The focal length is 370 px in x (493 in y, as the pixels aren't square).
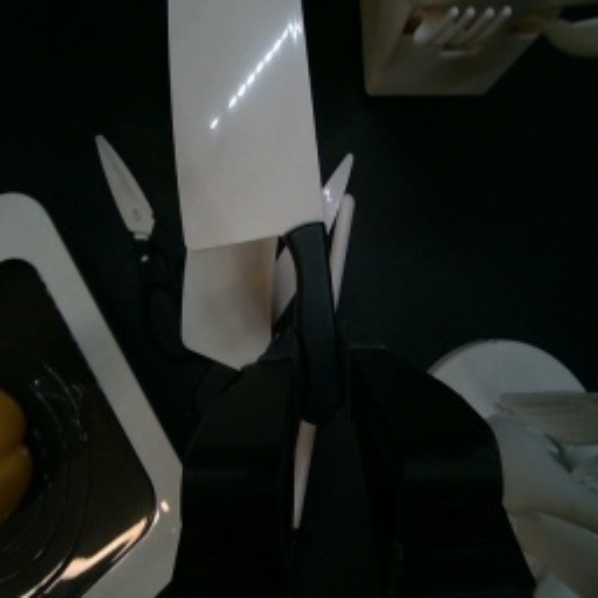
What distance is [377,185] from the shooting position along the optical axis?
22.9 centimetres

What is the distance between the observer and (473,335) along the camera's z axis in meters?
0.232

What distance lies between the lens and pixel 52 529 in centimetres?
16.7

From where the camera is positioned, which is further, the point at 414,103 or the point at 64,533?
the point at 414,103

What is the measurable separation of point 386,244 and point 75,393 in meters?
0.179

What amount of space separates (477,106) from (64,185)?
10.03 inches

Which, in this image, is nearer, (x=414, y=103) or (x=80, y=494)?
(x=80, y=494)

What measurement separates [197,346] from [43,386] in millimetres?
71

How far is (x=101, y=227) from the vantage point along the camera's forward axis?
19.5 cm

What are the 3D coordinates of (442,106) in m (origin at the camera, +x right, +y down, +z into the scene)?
(0.093, -0.094, 0.239)

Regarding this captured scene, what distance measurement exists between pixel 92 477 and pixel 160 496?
0.033 meters

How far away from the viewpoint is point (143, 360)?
19.3cm

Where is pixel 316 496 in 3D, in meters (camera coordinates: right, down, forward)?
(0.009, 0.085, 0.209)

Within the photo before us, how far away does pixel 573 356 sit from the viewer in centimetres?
24.1

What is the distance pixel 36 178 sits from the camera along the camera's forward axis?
192 millimetres

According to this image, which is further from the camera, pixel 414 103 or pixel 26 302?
pixel 414 103

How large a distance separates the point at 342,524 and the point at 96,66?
0.238m

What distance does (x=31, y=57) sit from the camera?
0.651 ft

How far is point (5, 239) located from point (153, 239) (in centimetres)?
6.4

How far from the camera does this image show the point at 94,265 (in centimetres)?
19.3

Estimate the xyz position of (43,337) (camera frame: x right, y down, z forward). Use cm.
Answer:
(-12.2, 1.4, 17.1)
